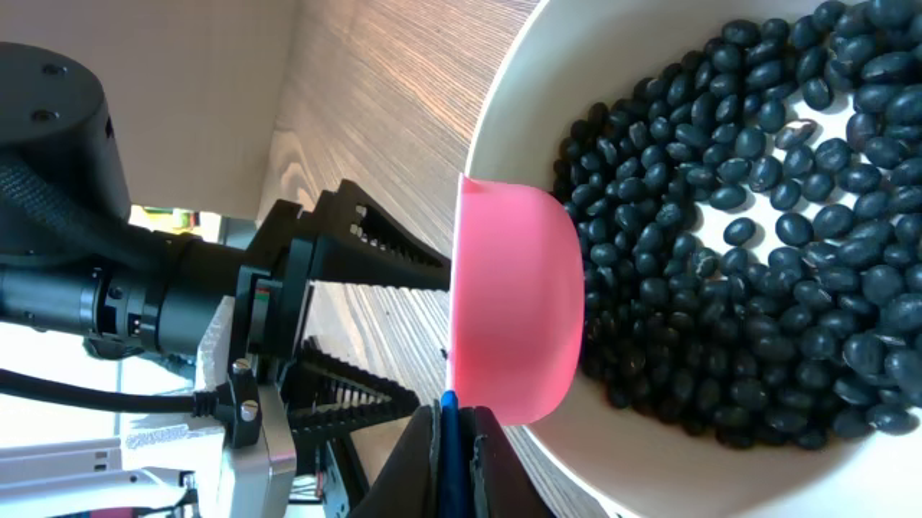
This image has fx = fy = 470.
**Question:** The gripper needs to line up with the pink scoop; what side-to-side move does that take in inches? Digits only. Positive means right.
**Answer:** +0.6

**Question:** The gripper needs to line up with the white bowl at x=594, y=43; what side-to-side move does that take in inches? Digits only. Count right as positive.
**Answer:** +1.9

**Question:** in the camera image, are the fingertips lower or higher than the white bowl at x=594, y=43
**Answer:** lower

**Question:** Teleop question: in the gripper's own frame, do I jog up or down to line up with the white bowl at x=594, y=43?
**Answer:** up

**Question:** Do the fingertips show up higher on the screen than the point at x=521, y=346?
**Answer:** no

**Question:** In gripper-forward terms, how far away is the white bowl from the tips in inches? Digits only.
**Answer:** 4.4

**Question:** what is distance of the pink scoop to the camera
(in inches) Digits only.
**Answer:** 4.8

